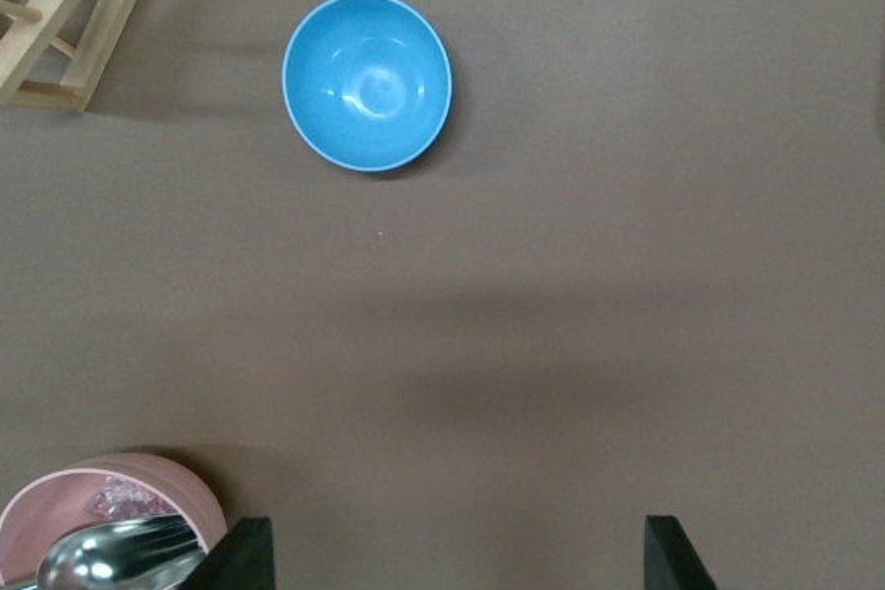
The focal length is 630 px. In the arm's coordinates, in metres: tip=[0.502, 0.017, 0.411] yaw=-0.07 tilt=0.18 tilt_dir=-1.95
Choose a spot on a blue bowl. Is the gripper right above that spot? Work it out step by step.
Blue bowl: pixel (367, 72)
Where the gripper would land: (514, 241)
Error right in the picture ≈ -0.120 m
Error up in the picture ≈ 0.146 m
Picture right, in the arm's axes = (cos(yaw), sin(yaw)) = (cos(-0.07), sin(-0.07)) = (0.998, -0.070)
Picture up, in the arm's axes = (-sin(yaw), cos(yaw)) = (0.070, 0.998)
Move = error right * picture right + error up * picture up = -0.120 * (0.998, -0.070) + 0.146 * (0.070, 0.998) = (-0.110, 0.154) m
New position = tip + move = (0.502, 0.017) + (-0.110, 0.154) = (0.392, 0.171) m
Length of the move = sqrt((-0.110)^2 + 0.154^2) = 0.189 m
Lined up (within 0.02 m)? 0.189 >= 0.02, so no
